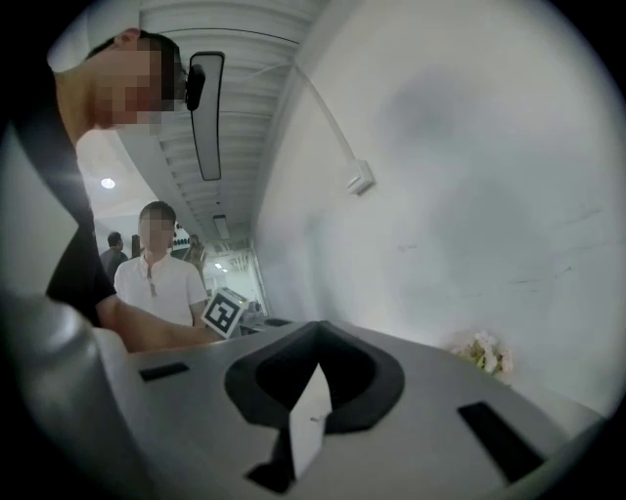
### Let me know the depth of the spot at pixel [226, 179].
Approx. 170.4 cm

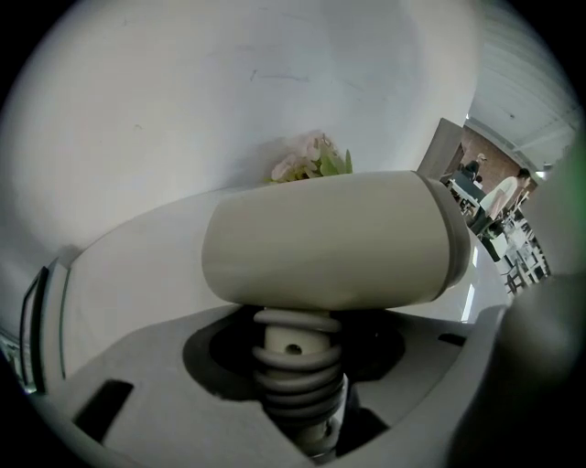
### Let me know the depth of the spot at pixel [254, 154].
Approx. 21.5 cm

